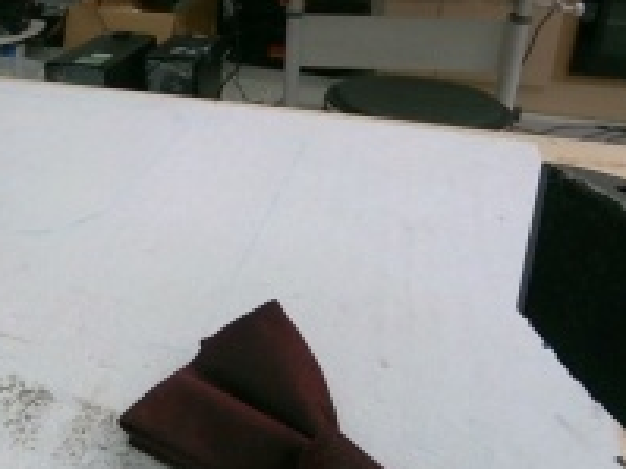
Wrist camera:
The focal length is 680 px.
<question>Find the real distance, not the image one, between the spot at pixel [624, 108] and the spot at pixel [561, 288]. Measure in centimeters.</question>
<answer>Somewhere around 277.4cm.</answer>
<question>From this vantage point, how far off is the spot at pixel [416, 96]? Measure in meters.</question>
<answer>It's 1.271m away.</answer>
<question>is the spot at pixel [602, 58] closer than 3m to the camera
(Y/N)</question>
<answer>Y</answer>
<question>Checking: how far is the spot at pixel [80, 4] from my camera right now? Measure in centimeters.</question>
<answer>It's about 259.2cm away.</answer>
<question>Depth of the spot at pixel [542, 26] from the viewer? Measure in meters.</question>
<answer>The depth is 2.534m.</answer>
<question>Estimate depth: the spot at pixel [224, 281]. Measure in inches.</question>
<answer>The spot at pixel [224, 281] sits about 10.5in away.</answer>
